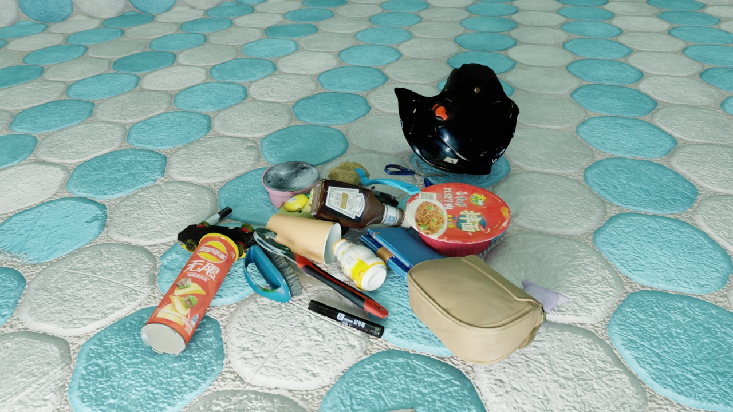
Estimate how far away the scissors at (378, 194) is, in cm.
107.5
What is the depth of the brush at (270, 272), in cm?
88.9
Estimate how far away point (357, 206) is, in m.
0.962
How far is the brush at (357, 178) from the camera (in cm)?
109.3
